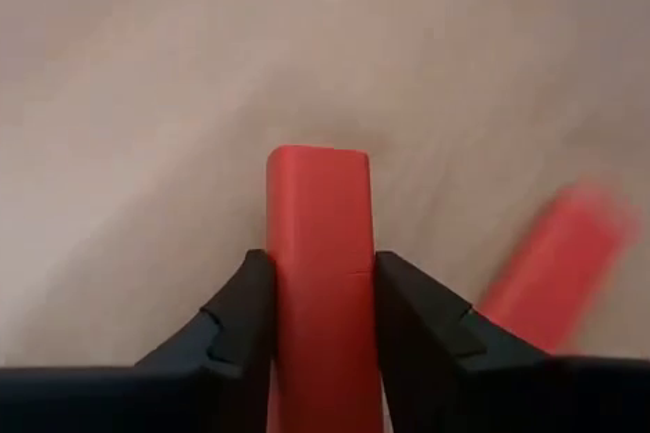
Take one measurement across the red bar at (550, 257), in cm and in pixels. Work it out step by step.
Actual span: about 3.1 cm
Edges: (524, 241), (599, 288)
Apparent span = sqrt((599 - 524)^2 + (288 - 241)^2) = 89 px
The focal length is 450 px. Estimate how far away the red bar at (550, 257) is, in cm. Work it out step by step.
Distance = focal length * actual span / apparent span = 450 * 3.1 / 89 = 15.7 cm
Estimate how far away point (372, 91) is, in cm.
16.0
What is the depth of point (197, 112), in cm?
14.7
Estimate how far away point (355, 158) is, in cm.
10.1
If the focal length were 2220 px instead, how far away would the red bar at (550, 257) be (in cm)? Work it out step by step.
Distance = focal length * actual span / apparent span = 2220 * 3.1 / 89 = 77.3 cm
